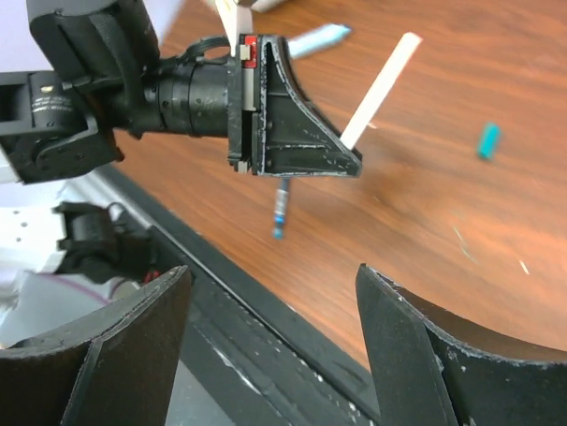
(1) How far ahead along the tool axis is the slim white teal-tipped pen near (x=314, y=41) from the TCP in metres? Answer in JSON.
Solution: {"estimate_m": 0.40}
